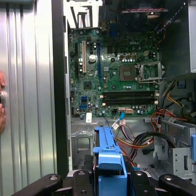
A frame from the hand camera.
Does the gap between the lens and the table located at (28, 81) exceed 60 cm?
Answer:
No
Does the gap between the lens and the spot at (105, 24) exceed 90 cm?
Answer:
No
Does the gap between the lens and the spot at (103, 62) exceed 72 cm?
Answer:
No
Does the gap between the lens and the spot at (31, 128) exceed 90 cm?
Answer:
No
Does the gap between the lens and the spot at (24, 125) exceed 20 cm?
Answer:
Yes
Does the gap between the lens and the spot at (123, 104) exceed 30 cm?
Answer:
Yes
